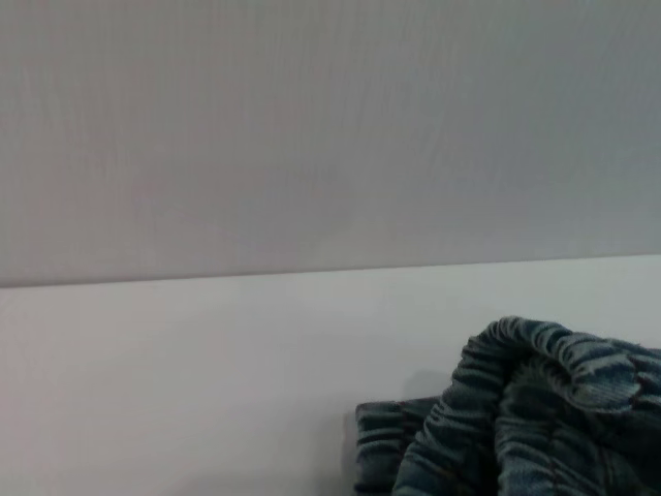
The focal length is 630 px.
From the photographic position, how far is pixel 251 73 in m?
0.274

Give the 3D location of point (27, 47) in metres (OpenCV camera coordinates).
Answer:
(-0.117, -0.081, 0.252)

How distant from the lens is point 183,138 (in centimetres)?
29.4

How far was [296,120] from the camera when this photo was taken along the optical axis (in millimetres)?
295

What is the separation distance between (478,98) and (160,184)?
0.523 feet

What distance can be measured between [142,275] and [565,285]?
249 millimetres

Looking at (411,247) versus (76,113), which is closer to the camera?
(76,113)

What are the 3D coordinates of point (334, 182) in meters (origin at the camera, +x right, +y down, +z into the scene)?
(0.005, -0.035, 0.326)

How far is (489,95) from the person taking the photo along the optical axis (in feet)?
0.980

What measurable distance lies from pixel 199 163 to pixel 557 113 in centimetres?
17.7

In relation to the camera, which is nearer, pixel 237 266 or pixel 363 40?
pixel 363 40

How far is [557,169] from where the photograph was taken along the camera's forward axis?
340mm

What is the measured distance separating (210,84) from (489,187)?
16.0 cm

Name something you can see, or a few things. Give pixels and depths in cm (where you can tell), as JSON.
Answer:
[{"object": "ruffled band", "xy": [527, 413]}, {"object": "pale wall", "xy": [331, 134], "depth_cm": 30.3}]

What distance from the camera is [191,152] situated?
300 millimetres

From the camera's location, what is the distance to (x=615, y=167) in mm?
345

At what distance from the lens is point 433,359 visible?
1.103 ft

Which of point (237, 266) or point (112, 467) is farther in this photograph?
point (237, 266)
